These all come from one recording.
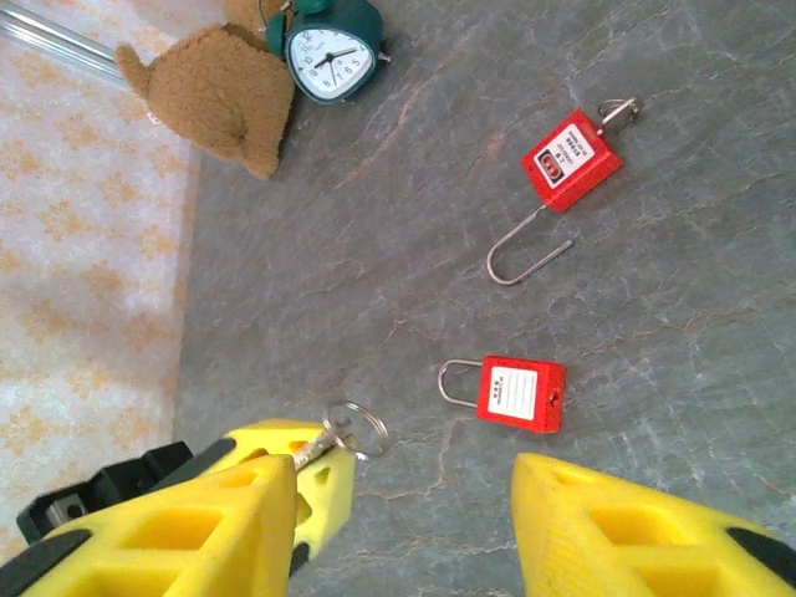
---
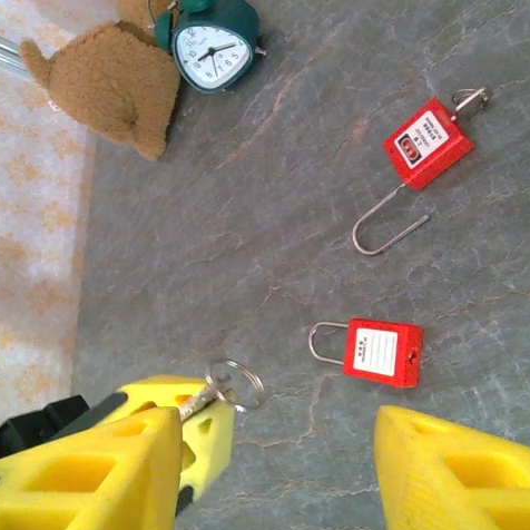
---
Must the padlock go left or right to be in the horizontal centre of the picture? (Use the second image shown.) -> Left.
